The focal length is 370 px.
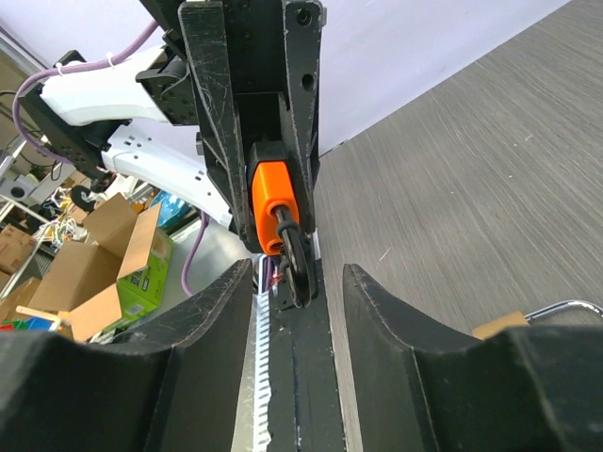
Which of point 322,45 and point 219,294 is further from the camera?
point 322,45

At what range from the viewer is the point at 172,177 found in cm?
50.6

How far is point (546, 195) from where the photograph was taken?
419 mm

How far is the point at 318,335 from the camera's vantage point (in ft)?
1.62

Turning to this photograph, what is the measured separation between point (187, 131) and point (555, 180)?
644 mm

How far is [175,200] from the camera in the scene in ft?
3.28

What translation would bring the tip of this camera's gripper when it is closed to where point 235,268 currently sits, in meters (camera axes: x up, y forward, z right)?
(0.003, -0.019, -0.021)

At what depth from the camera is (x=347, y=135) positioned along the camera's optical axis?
800 mm

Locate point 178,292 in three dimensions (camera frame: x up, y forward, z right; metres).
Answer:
(-0.141, 0.779, -0.263)

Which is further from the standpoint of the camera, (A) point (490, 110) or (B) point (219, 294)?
(A) point (490, 110)

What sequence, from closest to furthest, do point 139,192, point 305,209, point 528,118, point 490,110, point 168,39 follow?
point 305,209, point 168,39, point 528,118, point 490,110, point 139,192

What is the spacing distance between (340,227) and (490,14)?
18.60 inches

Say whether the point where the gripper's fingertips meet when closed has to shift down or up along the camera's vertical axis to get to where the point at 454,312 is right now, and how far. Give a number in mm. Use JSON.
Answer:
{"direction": "down", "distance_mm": 77}

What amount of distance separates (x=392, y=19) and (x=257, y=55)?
1.801ft

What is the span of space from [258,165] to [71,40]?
2.206ft

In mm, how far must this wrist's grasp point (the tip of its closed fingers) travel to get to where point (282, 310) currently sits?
425

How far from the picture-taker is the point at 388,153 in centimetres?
64.0

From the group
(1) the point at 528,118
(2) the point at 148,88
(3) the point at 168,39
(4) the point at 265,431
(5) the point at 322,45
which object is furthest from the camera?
(5) the point at 322,45

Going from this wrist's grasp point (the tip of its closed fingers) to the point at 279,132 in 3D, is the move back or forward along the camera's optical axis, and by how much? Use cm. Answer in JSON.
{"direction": "forward", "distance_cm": 8.9}

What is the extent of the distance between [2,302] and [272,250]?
356.9cm

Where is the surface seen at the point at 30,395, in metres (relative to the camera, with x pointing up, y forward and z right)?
(-0.015, 0.032, -0.024)

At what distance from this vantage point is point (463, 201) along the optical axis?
1.591 feet

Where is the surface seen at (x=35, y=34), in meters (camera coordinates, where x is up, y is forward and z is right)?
(0.333, 0.636, -0.466)

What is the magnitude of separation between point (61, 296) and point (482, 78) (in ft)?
3.03

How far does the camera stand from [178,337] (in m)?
0.07

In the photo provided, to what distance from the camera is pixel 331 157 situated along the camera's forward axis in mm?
746

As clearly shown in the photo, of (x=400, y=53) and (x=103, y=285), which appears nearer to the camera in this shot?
(x=400, y=53)
